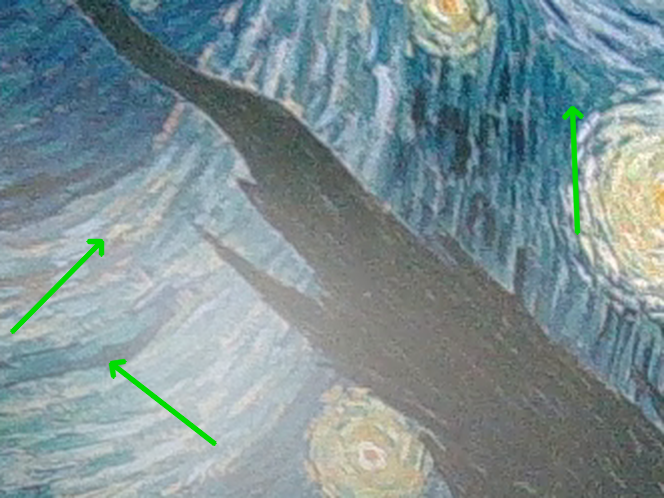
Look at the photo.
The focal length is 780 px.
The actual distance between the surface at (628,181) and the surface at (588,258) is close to 1.4 centimetres.
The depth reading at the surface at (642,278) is 11.4 centimetres.
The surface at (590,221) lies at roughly 11.4 centimetres from the camera.
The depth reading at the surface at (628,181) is 11.6 centimetres.
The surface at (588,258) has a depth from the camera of 11.2 centimetres.
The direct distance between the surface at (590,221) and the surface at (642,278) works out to 1.1 centimetres.
